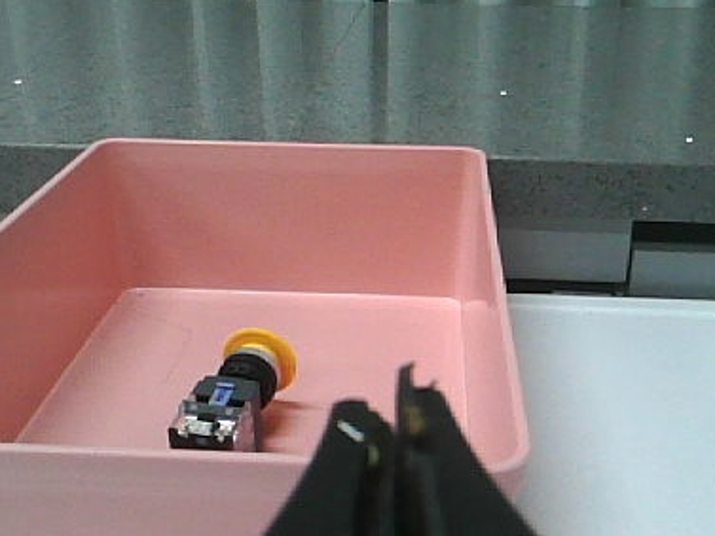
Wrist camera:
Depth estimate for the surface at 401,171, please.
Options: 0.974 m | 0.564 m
0.564 m
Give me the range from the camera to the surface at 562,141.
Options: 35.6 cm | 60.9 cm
60.9 cm
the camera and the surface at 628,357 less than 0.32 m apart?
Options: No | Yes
No
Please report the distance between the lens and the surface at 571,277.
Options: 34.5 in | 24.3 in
24.3 in
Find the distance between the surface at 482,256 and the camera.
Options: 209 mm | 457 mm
457 mm
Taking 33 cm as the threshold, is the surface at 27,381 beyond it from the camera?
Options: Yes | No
Yes
